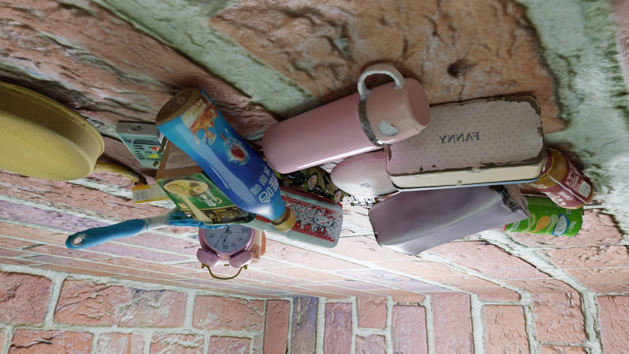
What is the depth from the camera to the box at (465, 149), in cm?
51.7
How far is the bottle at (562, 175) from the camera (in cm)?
63.3
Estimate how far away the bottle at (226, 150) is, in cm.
54.4
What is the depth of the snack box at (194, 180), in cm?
61.3
